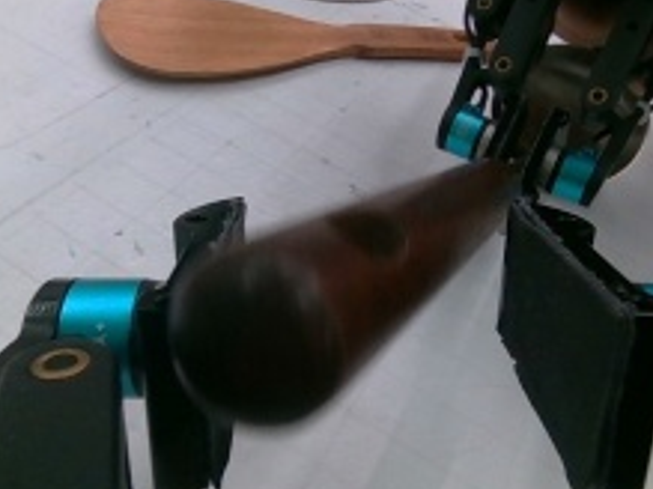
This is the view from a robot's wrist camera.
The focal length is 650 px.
farther item, the wooden rice paddle at <240, 31> vs the surface at <418, 436> - The wooden rice paddle at <240, 31>
the surface at <55, 4>-the surface at <1, 114> closer to camera - The surface at <1, 114>
the surface at <585, 302> camera depth - 0.080 meters
viewer distance to the surface at <278, 61> - 0.307 meters
the surface at <329, 150> camera distance - 0.277 meters
the surface at <457, 287> z-depth - 0.240 meters
the wooden rice paddle at <240, 31> → the surface at <457, 287> length - 0.170 meters
